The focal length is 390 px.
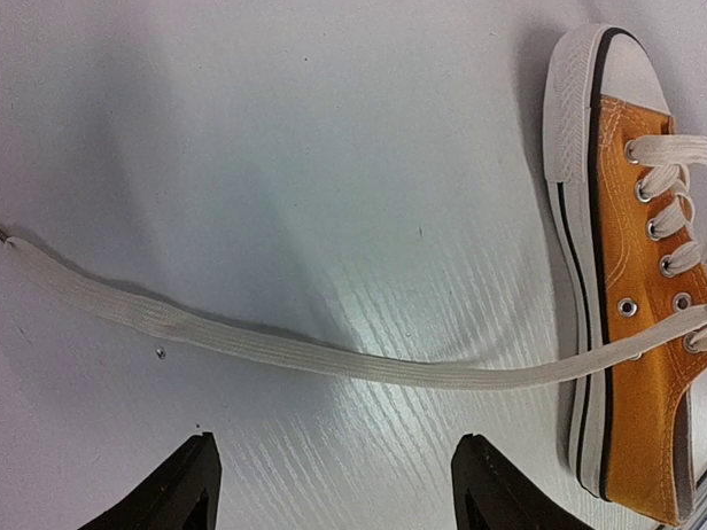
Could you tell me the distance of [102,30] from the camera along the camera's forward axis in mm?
115

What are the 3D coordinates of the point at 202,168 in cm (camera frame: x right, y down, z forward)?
(-5.4, -3.4, 12.9)

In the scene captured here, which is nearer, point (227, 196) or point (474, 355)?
point (227, 196)

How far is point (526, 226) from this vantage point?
0.162 m

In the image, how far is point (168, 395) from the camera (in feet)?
0.426

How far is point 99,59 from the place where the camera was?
116 millimetres

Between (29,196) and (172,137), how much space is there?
0.210 feet

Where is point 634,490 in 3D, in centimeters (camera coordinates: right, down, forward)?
(14.7, 11.8, 14.4)

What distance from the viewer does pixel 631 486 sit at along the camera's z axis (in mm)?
145

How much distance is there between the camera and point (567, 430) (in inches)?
6.98

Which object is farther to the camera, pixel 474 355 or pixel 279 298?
pixel 474 355

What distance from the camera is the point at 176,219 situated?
5.04 inches

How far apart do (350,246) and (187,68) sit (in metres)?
0.093

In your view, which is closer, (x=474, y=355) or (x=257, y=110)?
(x=257, y=110)

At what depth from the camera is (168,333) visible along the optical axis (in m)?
0.129

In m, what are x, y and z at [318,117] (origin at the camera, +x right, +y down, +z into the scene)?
(-0.013, -0.055, 0.138)

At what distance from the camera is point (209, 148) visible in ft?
0.425

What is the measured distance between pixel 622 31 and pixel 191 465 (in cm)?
22.4

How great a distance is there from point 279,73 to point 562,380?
189 mm

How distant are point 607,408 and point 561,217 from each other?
0.314 feet
